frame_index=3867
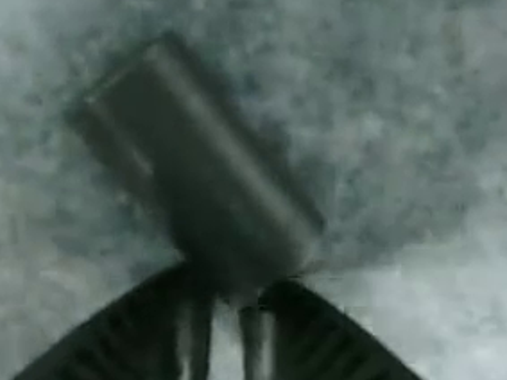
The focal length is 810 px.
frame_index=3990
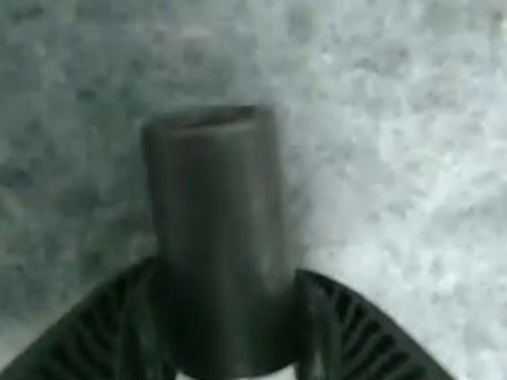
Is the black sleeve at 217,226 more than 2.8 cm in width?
no
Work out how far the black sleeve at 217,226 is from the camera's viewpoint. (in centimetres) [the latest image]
10.4 cm from the camera.
